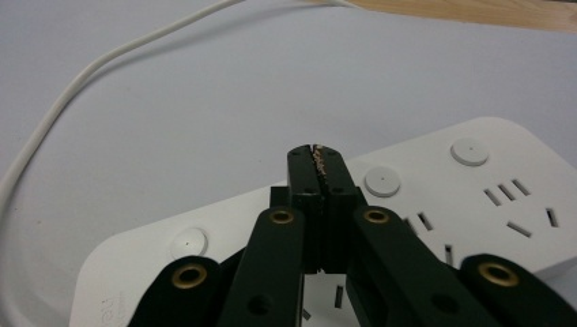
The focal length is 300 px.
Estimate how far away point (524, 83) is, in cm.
19.6
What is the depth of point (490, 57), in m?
0.216
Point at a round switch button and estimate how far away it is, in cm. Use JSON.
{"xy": [383, 181], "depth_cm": 12.4}
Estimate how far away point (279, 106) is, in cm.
21.0
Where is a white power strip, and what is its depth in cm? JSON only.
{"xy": [436, 198], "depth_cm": 11.9}
